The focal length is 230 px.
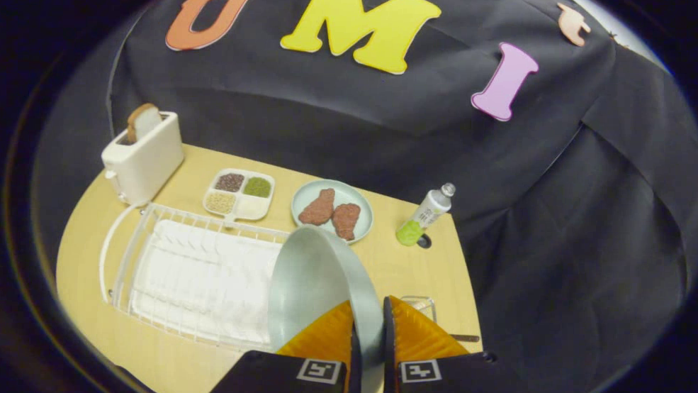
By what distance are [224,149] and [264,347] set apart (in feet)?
2.266

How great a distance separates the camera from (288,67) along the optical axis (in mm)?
497

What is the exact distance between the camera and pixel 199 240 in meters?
0.399

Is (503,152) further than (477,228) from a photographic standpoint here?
No

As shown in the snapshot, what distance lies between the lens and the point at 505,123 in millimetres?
565

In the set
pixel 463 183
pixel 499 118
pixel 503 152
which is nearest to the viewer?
pixel 499 118

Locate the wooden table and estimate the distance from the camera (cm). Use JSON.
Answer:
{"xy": [404, 259], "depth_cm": 53.6}

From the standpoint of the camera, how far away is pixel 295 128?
2.112 feet

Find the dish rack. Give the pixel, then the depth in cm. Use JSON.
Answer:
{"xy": [198, 281], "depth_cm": 32.9}

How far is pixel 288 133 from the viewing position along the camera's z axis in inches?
25.80

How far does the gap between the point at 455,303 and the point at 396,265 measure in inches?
7.63

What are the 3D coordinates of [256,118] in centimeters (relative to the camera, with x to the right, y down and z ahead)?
(-28.3, -26.9, 61.3)

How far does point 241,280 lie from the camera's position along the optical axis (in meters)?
0.370

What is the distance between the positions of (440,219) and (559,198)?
0.490 m

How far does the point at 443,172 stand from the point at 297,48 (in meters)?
0.635

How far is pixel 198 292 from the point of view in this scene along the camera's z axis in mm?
310

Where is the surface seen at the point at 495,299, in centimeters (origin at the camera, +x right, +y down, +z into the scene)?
(60.4, 49.0, 71.5)

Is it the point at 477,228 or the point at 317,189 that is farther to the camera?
the point at 477,228

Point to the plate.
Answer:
(313, 281)

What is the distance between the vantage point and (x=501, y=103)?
520 millimetres
